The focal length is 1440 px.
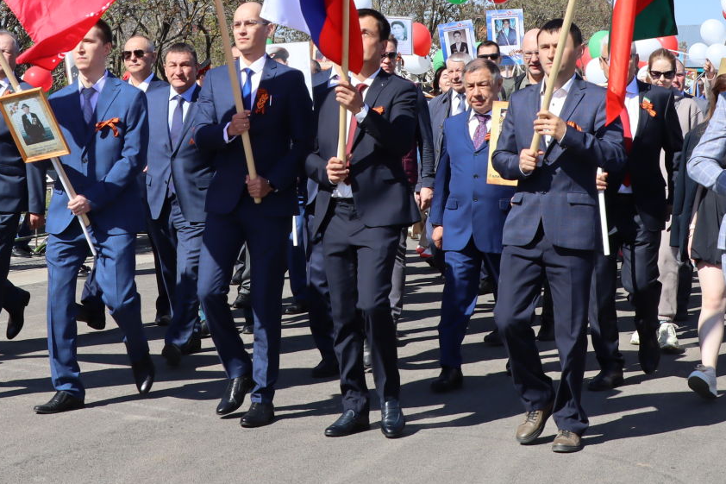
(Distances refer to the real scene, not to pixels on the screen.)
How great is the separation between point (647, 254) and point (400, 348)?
200 centimetres

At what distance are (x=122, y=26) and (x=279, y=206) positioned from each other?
14610mm

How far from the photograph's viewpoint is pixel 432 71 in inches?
944

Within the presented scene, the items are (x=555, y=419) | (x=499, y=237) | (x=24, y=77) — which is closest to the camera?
(x=555, y=419)

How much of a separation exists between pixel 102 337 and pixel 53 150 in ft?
9.71

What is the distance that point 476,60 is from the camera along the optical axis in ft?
28.9

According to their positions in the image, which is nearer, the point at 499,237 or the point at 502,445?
the point at 502,445

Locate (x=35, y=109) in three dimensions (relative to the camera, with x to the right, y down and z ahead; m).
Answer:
(-1.80, -0.73, 7.82)

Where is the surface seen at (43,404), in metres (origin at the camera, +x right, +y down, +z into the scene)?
(-1.75, 0.88, 7.91)

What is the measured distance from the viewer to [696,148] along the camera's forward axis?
22.3 feet

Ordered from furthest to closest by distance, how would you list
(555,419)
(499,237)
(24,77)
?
(24,77)
(499,237)
(555,419)

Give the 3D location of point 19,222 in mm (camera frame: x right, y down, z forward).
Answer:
(-2265, -130, 9418)

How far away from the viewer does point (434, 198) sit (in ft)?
30.6

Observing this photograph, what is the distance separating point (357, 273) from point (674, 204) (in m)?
3.57

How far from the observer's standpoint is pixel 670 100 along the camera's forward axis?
9490mm

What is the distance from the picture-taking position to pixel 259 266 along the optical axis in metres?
7.37

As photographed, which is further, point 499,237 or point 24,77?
point 24,77

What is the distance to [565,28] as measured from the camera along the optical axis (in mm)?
6749

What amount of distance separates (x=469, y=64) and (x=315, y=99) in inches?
94.2

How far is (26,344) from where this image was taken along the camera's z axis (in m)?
10.1

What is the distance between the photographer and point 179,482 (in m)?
6.26

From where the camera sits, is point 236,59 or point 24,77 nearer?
point 236,59

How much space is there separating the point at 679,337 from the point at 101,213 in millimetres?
4586
